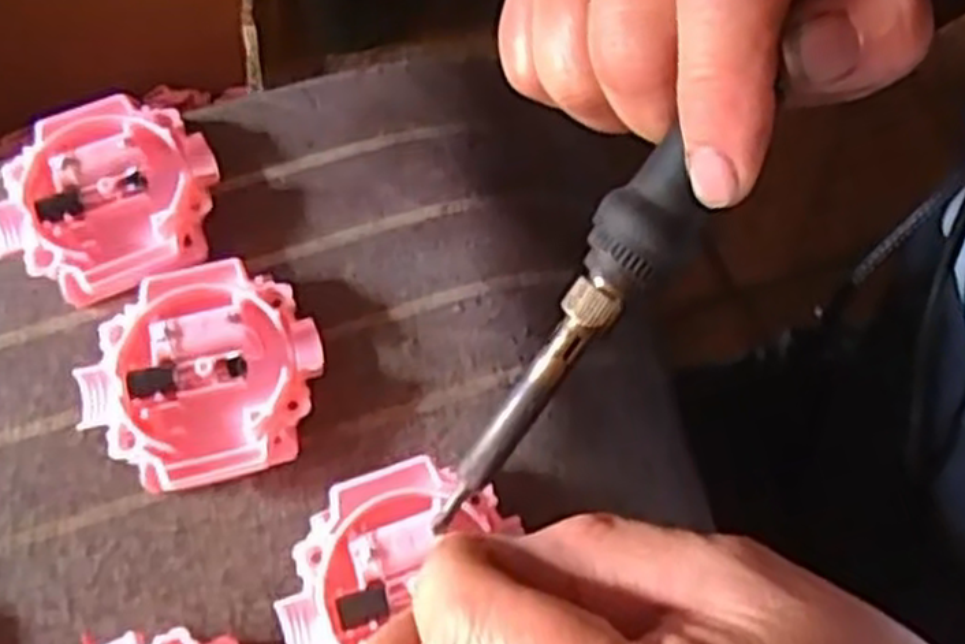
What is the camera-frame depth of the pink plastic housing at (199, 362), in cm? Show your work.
Opposite edges: (74, 370), (323, 370)
True size parallel to the image plane ≈ 6.0 cm
Size in the image = 323 - 74 = 249 px
Focal length ≈ 1020 px
Distance = focal length · true size / size in the image = 1020 · 6.0 / 249 = 24.6 cm
